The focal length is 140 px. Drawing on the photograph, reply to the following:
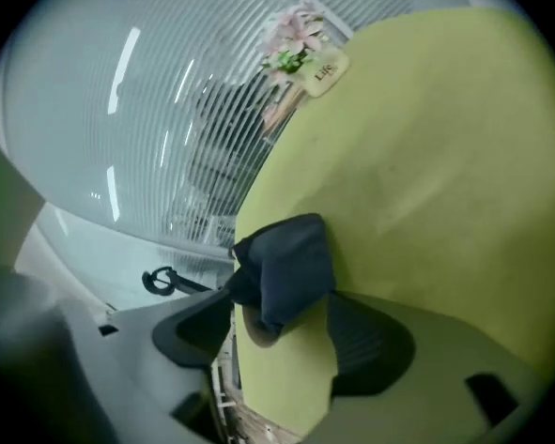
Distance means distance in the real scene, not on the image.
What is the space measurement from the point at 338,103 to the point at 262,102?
23.9 centimetres

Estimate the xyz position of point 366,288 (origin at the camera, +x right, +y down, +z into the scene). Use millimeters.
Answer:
(81, 61, 110)

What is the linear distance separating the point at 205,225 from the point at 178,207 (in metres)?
0.143

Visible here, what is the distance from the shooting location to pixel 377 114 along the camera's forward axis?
0.129m

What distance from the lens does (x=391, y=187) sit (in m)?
0.111

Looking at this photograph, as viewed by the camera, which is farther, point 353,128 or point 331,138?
point 331,138

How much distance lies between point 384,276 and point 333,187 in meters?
0.120

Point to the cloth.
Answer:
[286,263]

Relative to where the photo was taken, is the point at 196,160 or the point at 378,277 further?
the point at 196,160

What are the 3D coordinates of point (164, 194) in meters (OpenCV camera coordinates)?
(-0.437, -0.106, 0.462)

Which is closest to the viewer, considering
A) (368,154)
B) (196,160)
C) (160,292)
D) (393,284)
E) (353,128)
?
(393,284)

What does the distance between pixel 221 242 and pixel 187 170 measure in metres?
0.409

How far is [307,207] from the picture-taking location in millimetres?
211

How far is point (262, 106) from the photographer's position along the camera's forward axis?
0.336m

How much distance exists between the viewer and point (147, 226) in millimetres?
532

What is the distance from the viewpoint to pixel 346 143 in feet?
0.556

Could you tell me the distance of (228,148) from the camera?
1.356 ft

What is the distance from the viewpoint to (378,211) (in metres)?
0.118
